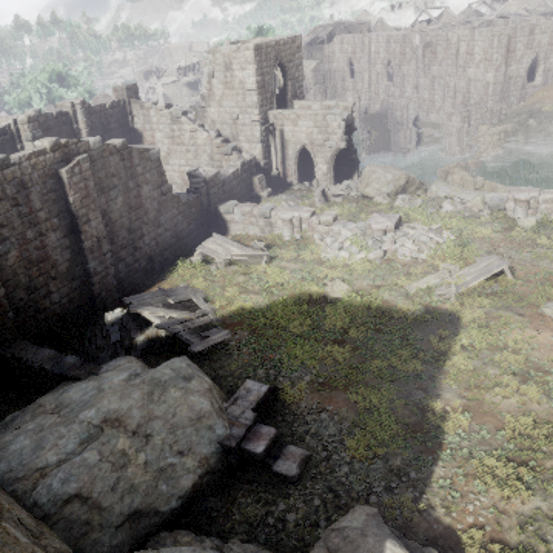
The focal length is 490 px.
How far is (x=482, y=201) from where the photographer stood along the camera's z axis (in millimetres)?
26642

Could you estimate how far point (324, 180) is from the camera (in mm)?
34767

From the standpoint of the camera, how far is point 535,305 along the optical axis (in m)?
17.7

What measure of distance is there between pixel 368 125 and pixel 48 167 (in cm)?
5314

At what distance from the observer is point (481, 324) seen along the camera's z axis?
16.2m

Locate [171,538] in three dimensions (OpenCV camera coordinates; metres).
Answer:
(-2.20, 5.33, 10.23)

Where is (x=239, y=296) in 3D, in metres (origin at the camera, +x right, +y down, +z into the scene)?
(-1.64, 0.77, 20.69)

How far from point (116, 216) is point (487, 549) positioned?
683 inches

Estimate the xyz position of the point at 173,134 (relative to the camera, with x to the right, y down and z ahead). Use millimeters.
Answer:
(-7087, -9693, 32335)

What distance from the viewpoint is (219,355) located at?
56.0 feet

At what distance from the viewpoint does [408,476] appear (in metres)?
12.0

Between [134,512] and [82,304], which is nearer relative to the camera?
[134,512]

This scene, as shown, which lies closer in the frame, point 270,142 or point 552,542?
point 552,542

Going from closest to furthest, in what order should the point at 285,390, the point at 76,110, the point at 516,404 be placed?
the point at 516,404, the point at 285,390, the point at 76,110

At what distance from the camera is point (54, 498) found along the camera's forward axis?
1066 centimetres

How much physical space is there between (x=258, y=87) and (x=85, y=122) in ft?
38.8

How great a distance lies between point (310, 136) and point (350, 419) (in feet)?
79.1

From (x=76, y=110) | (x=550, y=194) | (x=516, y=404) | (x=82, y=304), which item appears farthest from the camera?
(x=76, y=110)

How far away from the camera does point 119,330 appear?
59.2 feet

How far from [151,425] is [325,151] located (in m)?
25.6

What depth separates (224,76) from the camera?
3418 cm

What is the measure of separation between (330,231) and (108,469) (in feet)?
54.6

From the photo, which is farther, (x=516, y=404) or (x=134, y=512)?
(x=516, y=404)
